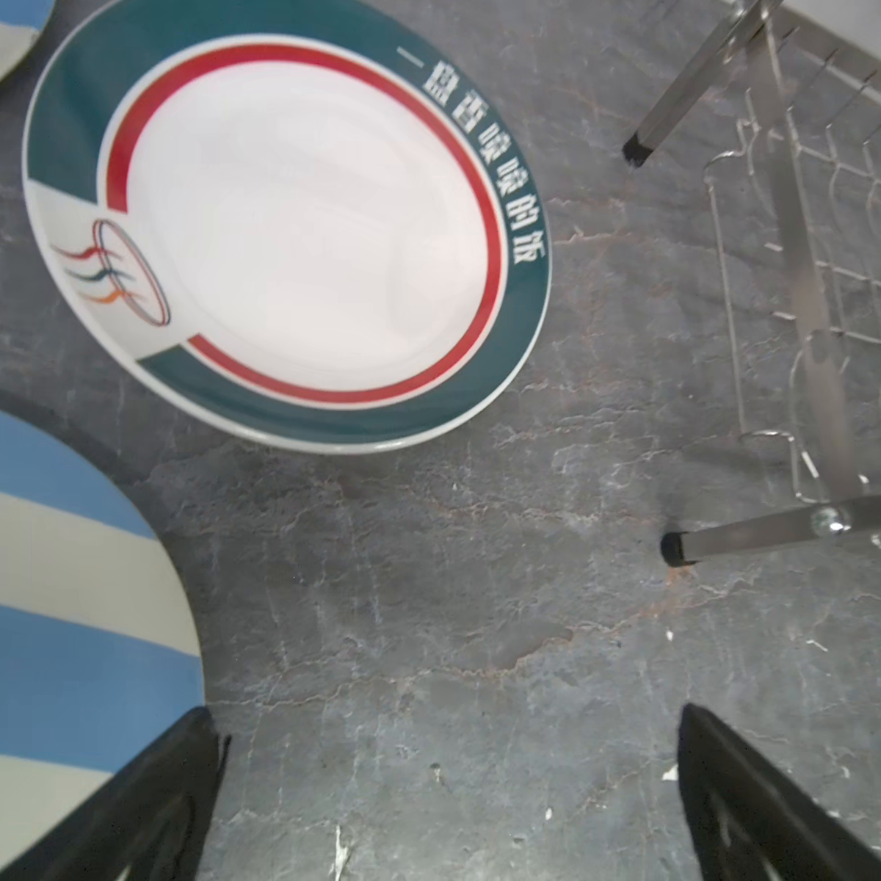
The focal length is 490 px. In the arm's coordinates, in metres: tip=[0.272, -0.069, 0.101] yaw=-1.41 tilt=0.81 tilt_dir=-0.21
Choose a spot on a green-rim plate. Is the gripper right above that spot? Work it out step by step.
Green-rim plate: at (285, 221)
Going straight down, the gripper lands at: (351, 667)
Error right in the picture ≈ -0.038 m
Error up in the picture ≈ 0.164 m
Picture right, in the arm's axes = (cos(yaw), sin(yaw)) = (cos(-1.41), sin(-1.41)) = (0.160, -0.987)
Picture up, in the arm's axes = (-sin(yaw), cos(yaw)) = (0.987, 0.160)
Move = error right · picture right + error up · picture up = -0.038 · (0.160, -0.987) + 0.164 · (0.987, 0.160) = (0.156, 0.064) m
New position = tip + move = (0.272, -0.069) + (0.156, 0.064) = (0.428, -0.005) m
Length of the move = √(0.156² + 0.064²) = 0.169 m
Lined up (within 0.02 m)? 0.169 ≥ 0.02, so no
